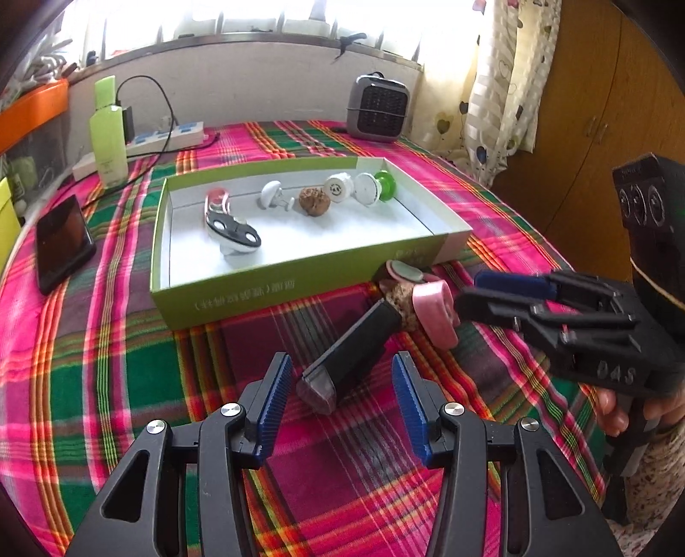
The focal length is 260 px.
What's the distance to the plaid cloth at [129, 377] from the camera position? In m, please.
0.109
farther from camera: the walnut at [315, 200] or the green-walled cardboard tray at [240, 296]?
walnut
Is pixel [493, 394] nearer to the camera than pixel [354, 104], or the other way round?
pixel [493, 394]
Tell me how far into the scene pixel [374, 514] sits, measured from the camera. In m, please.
0.092
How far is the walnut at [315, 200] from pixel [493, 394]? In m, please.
0.205
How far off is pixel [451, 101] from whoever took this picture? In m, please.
0.581
